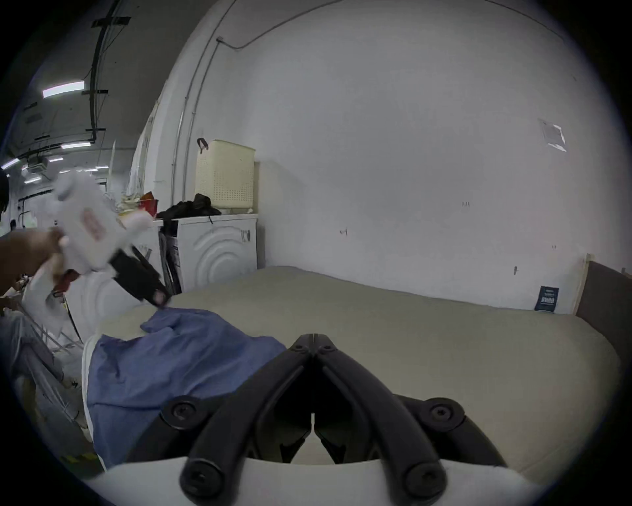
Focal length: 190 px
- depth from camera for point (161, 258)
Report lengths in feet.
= 2.4
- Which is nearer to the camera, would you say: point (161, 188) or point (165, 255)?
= point (165, 255)
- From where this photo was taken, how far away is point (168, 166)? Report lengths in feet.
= 4.1
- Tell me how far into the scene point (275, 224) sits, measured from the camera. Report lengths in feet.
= 4.3
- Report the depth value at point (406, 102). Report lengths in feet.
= 2.3
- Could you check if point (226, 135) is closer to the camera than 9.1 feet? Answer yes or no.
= yes
